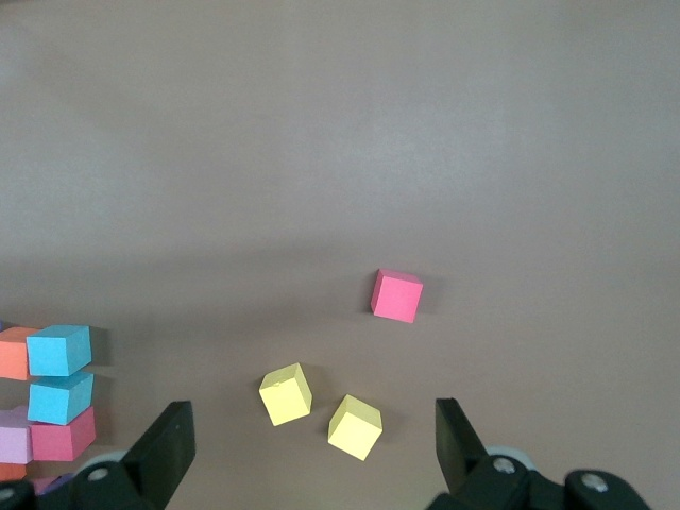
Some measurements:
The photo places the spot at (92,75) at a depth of 61 centimeters.
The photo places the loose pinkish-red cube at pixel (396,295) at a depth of 59 centimeters.
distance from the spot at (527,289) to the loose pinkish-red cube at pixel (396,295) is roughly 22 centimeters
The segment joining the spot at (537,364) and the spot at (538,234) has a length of 22 centimeters.
